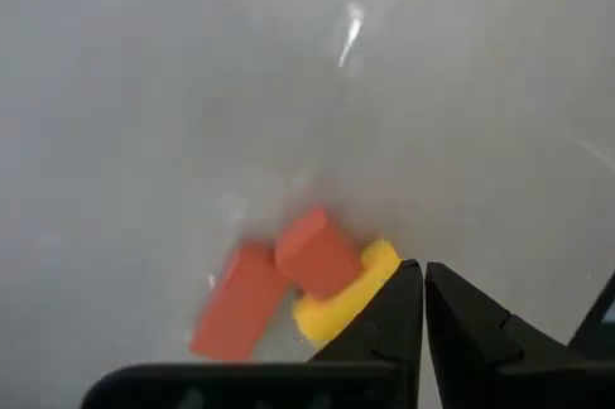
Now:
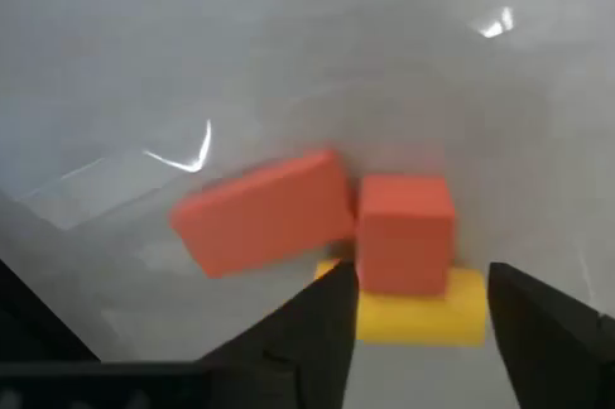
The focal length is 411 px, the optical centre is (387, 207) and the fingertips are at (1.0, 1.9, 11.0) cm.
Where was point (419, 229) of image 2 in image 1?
[314, 243]
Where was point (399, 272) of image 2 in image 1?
[327, 272]
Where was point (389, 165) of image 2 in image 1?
[286, 222]
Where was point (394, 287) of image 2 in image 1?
[329, 288]
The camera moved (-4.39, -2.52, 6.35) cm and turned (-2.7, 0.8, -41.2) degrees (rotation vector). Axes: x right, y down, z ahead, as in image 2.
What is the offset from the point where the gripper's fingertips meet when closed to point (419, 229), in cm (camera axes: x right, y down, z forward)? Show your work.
In image 1: (314, 243)
Lens distortion: small
Corrected for the turn = (314, 243) rotated by (2.7, -0.8, 41.2) degrees = (310, 166)
Shift in x = 310 - 419 = -109 px
Pixels from centre = 310 - 387 = -77 px
Depth = (focal length × move right - pixels from centre × move ahead) / shift = (411 × (-4.39) - (-77) × 6.35) / (-109) = (-1804.29 - (-488.95)) / (-109) = -1315.34 / (-109) = 12.1 cm
Right of the camera = (x - centre x) × depth / focal length = (419 - 387) × 12.1 / 411 = 0.9 cm
Down from the camera = (y - centre y) × depth / focal length = (229 - 207) × 12.1 / 411 = 0.6 cm
Offset = (right, down, depth) - fingertips = (0.9, 0.6, 12.1) - (1.0, 1.9, 11.0) = (-0.1, -1.3, 1.1) cm
Between the fingers? maybe
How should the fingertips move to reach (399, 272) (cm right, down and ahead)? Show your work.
In image 1: (327, 272)
Lens distortion: small
Corrected for the turn = (327, 272) rotated by (2.7, -0.8, 41.2) degrees = (301, 197)
Shift in x = 301 - 399 = -98 px
Pixels from centre = 301 - 387 = -86 px
Depth = (focal length × move right - pixels from centre × move ahead) / shift = (411 × (-4.39) - (-86) × 6.35) / (-98) = (-1804.29 - (-546.1)) / (-98) = -1258.19 / (-98) = 12.8 cm
Right of the camera = (x - centre x) × depth / focal length = (399 - 387) × 12.8 / 411 = 0.4 cm
Down from the camera = (y - centre y) × depth / focal length = (272 - 207) × 12.8 / 411 = 2.0 cm
Offset = (right, down, depth) - fingertips = (0.4, 2.0, 12.8) - (1.0, 1.9, 11.0) = (-0.6, 0.1, 1.8) cm
Between the fingers? no
